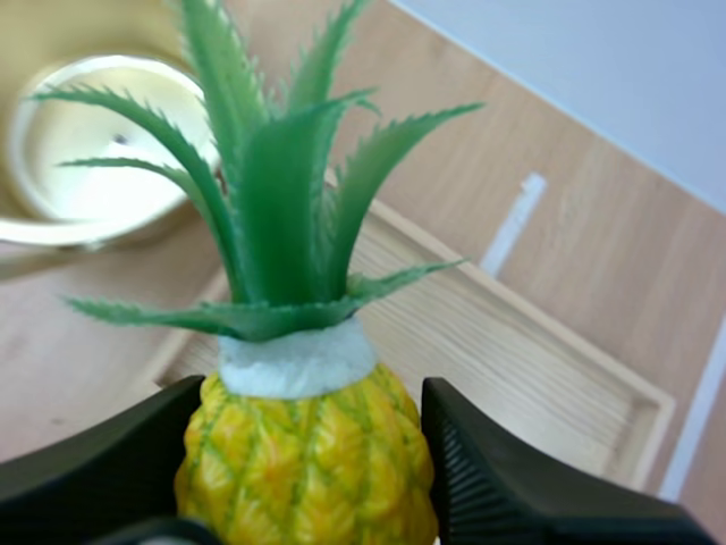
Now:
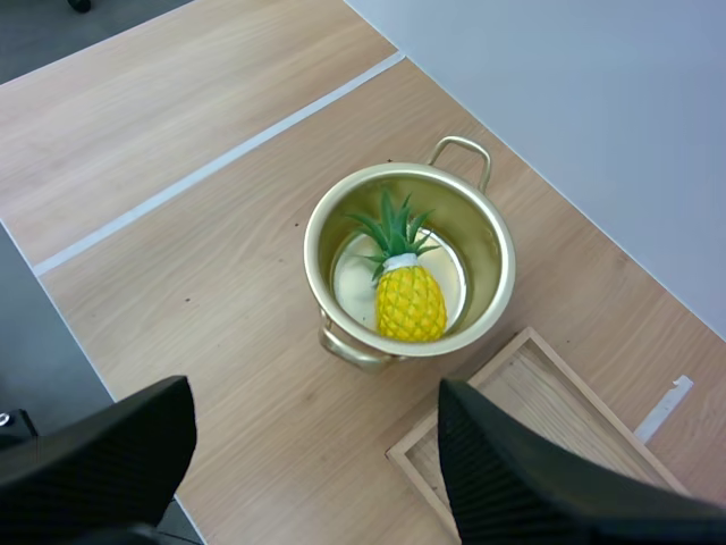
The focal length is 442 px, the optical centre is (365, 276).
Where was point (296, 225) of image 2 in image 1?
out of view
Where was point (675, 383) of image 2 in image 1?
[524, 186]
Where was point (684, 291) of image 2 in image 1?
[520, 65]
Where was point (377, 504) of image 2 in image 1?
hidden
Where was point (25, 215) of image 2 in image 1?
out of view
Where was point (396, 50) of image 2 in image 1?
out of view
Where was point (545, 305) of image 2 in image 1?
[342, 128]
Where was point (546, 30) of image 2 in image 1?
out of view
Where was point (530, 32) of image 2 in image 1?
out of view
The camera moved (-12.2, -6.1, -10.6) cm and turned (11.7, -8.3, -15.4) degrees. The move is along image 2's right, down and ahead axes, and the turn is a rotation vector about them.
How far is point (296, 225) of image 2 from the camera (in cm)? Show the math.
In image 1: out of view, so can't triangulate
Depth ≈ 43.0 cm
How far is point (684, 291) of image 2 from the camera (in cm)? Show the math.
In image 1: (520, 65)
Lens distortion: small
With the camera's turn undone = (520, 65) rotated by (-11.7, 8.3, 15.4) degrees = (623, 212)
Disparity in y = 212 − 291 = -79 px
Pixels from centre = 212 − 276 = -64 px
Depth = (focal length × move down − pixels from centre × move ahead) ÷ disparity = (442 × (-6.1) − (-64) × (-10.6)) ÷ (-79) = (-2696.2 − 678.4) ÷ (-79) = -3374.6 ÷ (-79) = 42.7 cm
